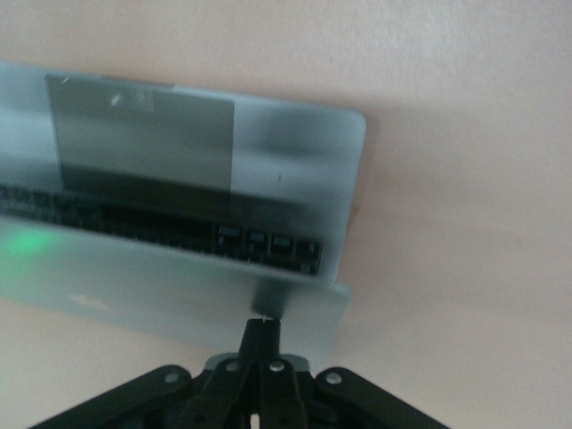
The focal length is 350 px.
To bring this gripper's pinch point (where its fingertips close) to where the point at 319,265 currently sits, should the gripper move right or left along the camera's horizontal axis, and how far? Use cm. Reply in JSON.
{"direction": "right", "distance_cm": 3.3}

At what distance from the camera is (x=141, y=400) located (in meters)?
0.10

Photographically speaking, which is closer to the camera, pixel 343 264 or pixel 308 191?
pixel 308 191

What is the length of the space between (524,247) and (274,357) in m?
0.20

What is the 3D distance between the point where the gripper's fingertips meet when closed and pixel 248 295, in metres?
0.03

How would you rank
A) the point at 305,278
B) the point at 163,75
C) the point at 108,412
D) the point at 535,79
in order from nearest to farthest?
the point at 108,412 → the point at 305,278 → the point at 535,79 → the point at 163,75

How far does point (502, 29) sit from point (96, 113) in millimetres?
257

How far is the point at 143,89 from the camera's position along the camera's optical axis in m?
0.23

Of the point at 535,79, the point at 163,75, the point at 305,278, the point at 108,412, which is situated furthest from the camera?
the point at 163,75

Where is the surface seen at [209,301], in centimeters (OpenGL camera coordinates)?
(-4.6, -5.0, -20.0)

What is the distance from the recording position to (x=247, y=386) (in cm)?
11.4

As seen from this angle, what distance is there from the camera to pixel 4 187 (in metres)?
0.27

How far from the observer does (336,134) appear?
0.21 m

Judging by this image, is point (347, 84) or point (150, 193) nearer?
point (347, 84)

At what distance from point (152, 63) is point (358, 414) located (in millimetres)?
230

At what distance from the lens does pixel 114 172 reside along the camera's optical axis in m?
0.25

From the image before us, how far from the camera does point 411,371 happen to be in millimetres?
283

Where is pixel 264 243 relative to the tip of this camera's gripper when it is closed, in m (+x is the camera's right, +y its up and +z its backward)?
(-0.006, 0.040, -0.086)

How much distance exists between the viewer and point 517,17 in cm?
18.4

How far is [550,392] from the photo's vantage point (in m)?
0.27

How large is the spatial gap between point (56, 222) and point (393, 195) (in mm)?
258

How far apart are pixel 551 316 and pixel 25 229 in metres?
0.34

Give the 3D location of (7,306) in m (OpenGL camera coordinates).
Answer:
(-0.262, -0.084, -0.320)

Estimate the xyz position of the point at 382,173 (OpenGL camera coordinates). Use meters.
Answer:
(0.062, 0.028, -0.227)

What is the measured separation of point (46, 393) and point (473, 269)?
432mm

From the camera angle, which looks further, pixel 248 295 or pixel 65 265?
pixel 65 265

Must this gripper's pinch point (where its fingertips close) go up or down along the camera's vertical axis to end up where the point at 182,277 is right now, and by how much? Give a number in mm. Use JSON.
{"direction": "up", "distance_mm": 27}
